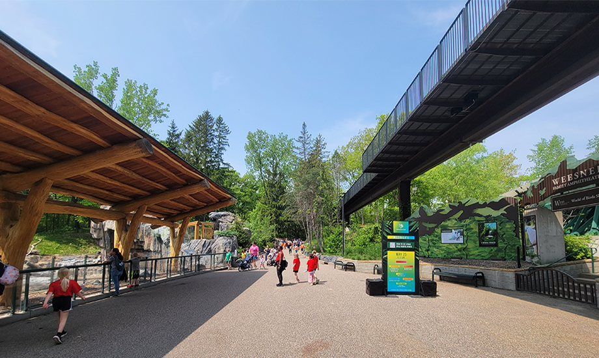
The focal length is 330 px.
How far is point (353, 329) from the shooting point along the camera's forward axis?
23.4 feet

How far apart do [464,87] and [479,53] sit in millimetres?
2666

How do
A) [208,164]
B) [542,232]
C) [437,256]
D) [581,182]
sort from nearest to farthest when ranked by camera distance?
1. [581,182]
2. [542,232]
3. [437,256]
4. [208,164]

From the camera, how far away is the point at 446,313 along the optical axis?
873 centimetres

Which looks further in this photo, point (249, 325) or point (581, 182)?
point (581, 182)

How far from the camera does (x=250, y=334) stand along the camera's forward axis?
22.1 ft

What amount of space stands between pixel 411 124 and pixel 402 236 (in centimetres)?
519

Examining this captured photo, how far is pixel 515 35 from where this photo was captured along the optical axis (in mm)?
8391

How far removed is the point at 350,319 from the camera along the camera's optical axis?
807 cm

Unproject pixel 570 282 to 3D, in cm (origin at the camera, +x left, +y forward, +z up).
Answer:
(-863, 1055, -328)

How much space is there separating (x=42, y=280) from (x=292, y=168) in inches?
2394

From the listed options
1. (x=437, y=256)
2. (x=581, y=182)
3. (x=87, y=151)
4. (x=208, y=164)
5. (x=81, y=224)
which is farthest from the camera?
(x=208, y=164)

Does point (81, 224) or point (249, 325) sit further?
point (81, 224)

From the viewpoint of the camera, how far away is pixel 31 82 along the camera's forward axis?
5848 mm

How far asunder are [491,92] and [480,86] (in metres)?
0.78

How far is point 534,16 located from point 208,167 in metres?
53.3

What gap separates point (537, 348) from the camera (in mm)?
5938

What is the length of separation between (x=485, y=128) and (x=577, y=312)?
6618 mm

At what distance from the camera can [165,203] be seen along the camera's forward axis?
57.1 ft

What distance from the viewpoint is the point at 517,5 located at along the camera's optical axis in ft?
23.0

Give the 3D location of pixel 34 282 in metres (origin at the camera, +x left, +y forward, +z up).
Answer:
(6.52, 8.15, -2.54)

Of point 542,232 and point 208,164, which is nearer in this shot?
point 542,232

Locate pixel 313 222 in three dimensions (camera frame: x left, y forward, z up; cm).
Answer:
(-160, 3778, -494)
